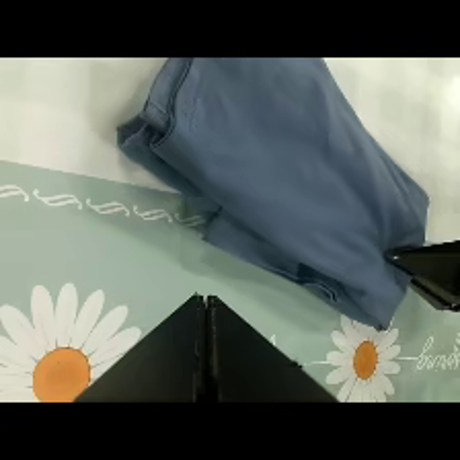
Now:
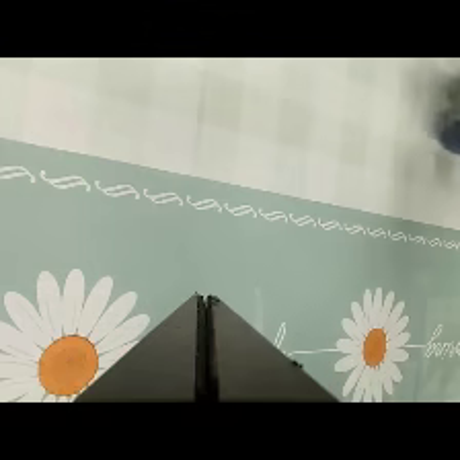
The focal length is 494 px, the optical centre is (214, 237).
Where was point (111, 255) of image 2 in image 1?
[103, 270]
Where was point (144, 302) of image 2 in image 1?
[135, 316]
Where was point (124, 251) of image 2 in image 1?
[115, 266]
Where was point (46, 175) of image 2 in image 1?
[39, 194]
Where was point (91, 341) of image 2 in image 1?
[84, 354]
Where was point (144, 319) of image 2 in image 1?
[136, 331]
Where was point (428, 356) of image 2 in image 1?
[420, 368]
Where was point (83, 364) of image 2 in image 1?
[76, 376]
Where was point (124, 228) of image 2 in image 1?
[115, 244]
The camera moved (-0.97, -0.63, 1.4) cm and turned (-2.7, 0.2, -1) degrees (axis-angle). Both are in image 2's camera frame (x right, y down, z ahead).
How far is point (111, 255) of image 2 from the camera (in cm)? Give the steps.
Same point in image 1: (103, 270)
Lens distortion: small
Without the rotation = (103, 270) rotated by (2.7, -0.2, 1) degrees = (101, 245)
Parallax in x = 101 - 111 = -10 px
Pixels from centre = 101 - 214 = -113 px
Depth = (focal length * move right - pixels from centre * move ahead) / parallax = (494 * (-0.97) - (-113) * 1.4) / (-10) = (-479.18 - (-158.2)) / (-10) = -320.98 / (-10) = 32.1 cm
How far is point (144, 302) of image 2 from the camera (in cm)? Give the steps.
Same point in image 1: (135, 316)
Lens distortion: small
Without the rotation = (135, 316) rotated by (2.7, -0.2, 1) degrees = (133, 291)
Parallax in x = 133 - 144 = -11 px
Pixels from centre = 133 - 214 = -81 px
Depth = (focal length * move right - pixels from centre * move ahead) / parallax = (494 * (-0.97) - (-81) * 1.4) / (-11) = (-479.18 - (-113.4)) / (-11) = -365.78 / (-11) = 33.3 cm
